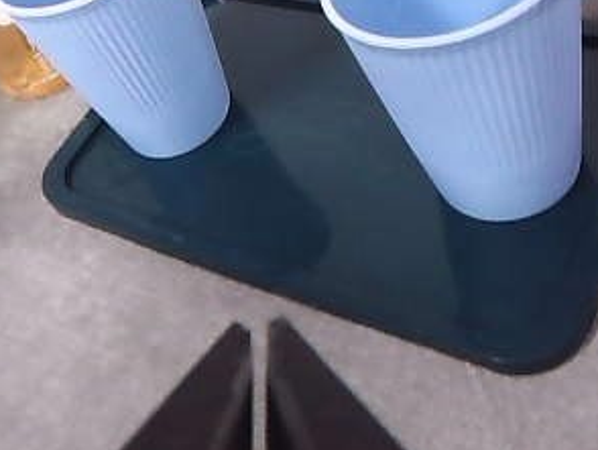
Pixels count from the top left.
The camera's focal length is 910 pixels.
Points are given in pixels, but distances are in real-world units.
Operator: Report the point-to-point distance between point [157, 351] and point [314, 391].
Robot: roughly 10.8 in
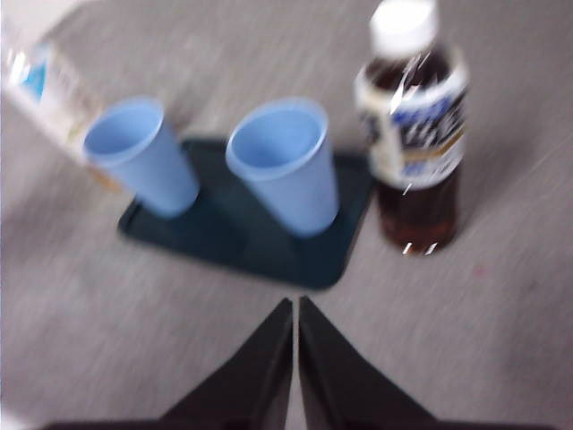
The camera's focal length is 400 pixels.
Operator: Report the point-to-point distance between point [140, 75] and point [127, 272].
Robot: roughly 14.2 in
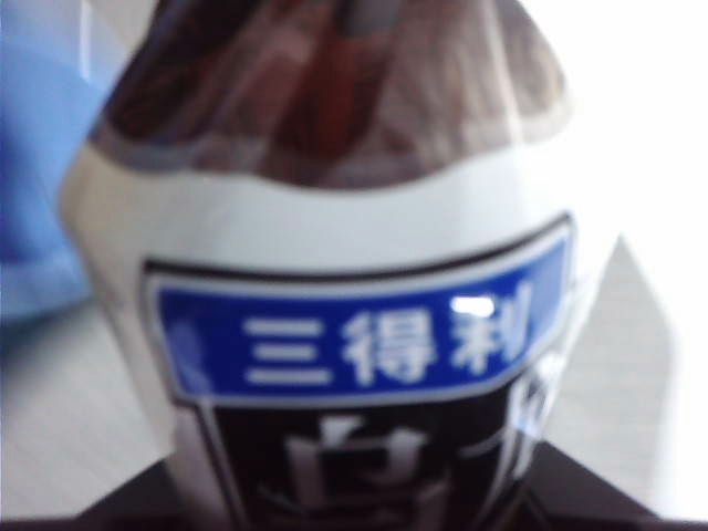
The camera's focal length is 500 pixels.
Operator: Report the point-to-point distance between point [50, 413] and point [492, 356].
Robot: roughly 8.3 in
